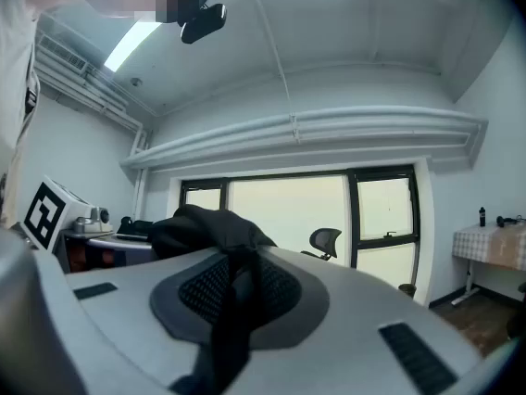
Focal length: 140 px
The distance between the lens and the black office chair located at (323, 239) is 91.4 centimetres.
